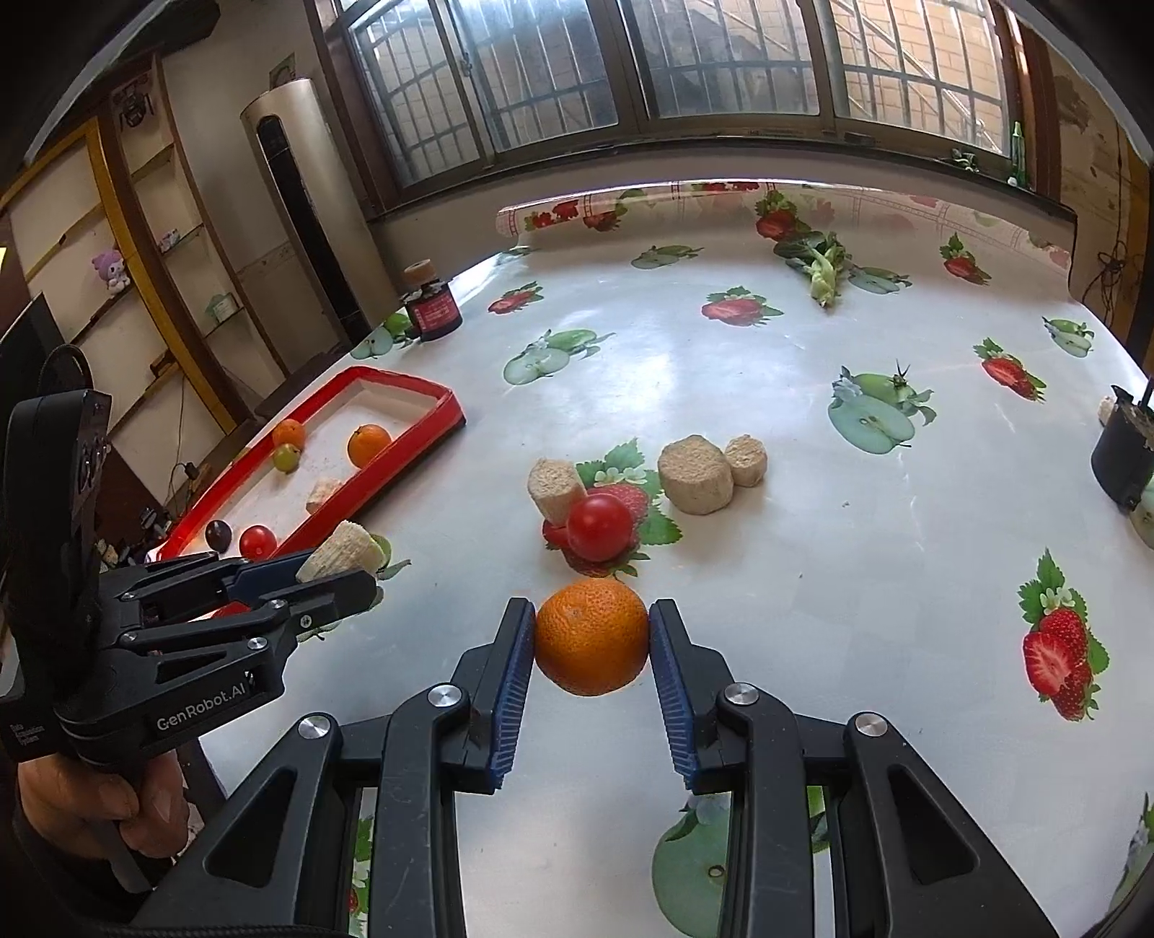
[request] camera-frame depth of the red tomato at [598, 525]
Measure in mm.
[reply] Approximately 202 millimeters.
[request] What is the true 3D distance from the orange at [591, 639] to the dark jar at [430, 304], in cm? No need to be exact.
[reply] Approximately 46 centimeters.
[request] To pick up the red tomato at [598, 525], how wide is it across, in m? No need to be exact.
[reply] Approximately 0.03 meters.
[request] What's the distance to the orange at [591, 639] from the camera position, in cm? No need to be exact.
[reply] Approximately 11 centimeters.
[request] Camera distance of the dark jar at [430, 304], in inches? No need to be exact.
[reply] Approximately 18 inches.
